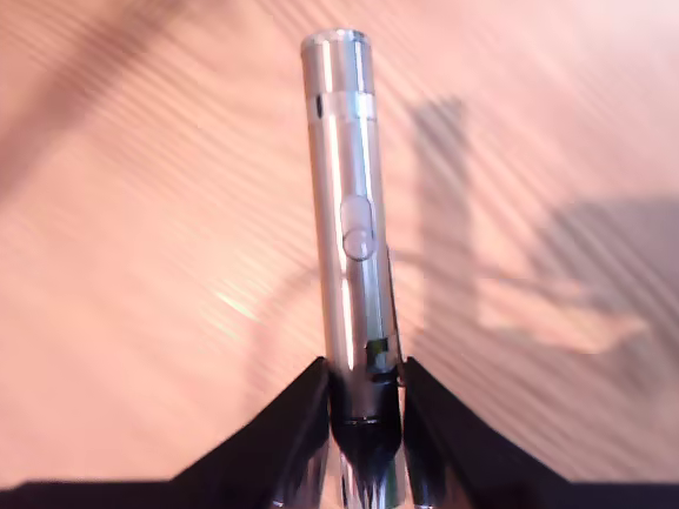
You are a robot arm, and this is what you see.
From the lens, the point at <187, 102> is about 19.1 centimeters away.
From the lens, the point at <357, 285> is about 12.5 centimeters away.
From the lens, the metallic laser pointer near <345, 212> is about 12.6 centimeters away.
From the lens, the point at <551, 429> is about 17.4 centimeters away.
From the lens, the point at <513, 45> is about 17.6 centimeters away.
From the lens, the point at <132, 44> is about 19.4 centimeters away.
